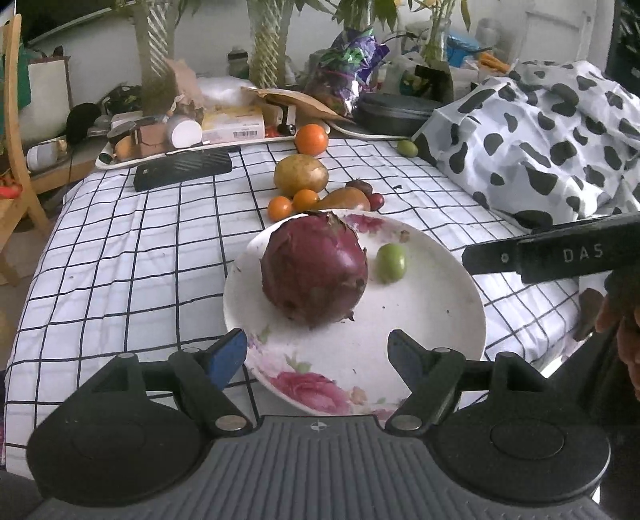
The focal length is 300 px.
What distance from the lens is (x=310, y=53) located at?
0.882 metres

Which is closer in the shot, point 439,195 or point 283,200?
point 283,200

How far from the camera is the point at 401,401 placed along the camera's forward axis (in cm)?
17.7

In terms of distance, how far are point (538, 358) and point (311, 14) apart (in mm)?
1185

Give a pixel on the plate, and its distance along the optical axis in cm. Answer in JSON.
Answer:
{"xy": [440, 320], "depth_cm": 22.9}

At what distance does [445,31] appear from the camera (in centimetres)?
55.3

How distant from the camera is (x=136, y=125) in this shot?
39.5 centimetres

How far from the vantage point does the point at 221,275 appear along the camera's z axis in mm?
256

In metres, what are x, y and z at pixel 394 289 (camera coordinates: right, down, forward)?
(0.067, 0.020, 0.253)

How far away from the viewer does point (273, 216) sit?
0.309 m

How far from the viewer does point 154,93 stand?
18.14 inches

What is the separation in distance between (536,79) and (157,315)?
2.793 feet

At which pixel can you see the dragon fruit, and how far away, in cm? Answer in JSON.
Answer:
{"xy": [314, 268], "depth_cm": 17.7}

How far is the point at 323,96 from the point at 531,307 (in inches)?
20.05

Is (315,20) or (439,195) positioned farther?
(315,20)

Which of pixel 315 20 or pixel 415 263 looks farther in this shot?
pixel 315 20

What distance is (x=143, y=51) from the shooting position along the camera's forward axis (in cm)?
39.2

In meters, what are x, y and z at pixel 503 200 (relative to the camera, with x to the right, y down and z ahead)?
(0.282, -0.100, 0.380)

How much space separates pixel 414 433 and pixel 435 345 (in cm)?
17.3
